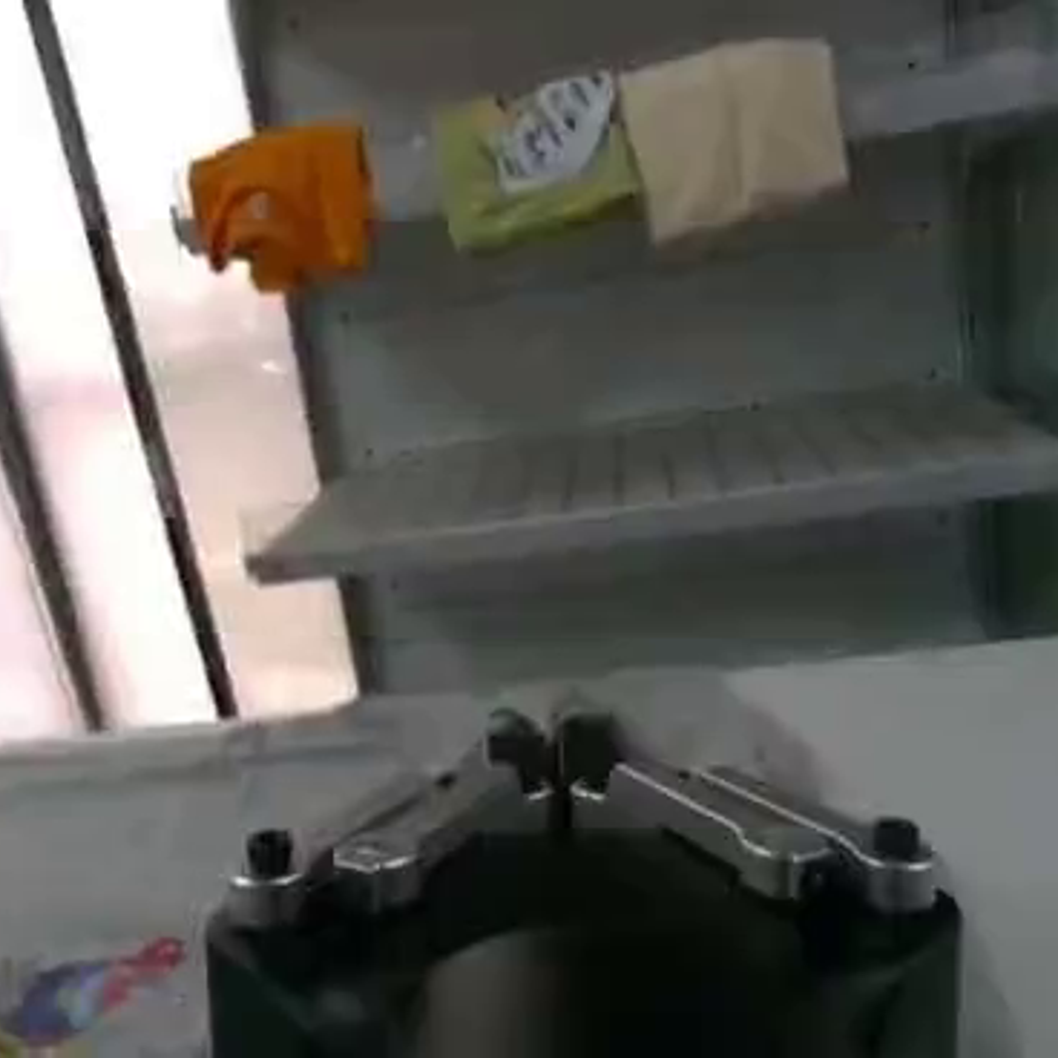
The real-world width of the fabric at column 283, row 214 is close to 7.2 inches.
